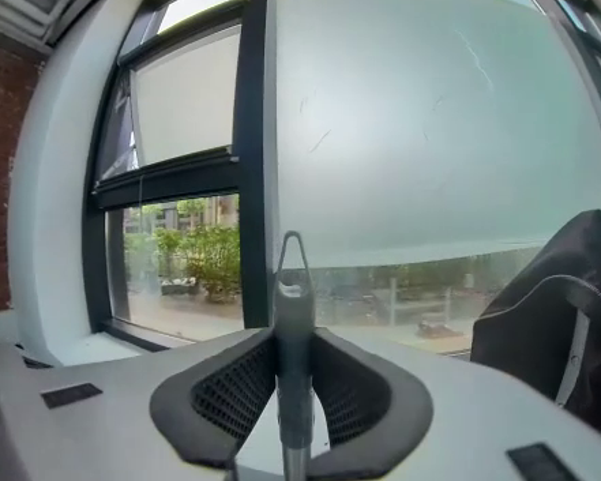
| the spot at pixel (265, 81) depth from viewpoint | 522 mm. |
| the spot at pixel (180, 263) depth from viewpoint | 766 mm. |
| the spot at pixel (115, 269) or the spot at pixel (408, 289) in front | The spot at pixel (408, 289). |
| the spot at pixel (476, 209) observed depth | 515 mm. |
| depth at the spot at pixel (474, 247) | 523 mm. |
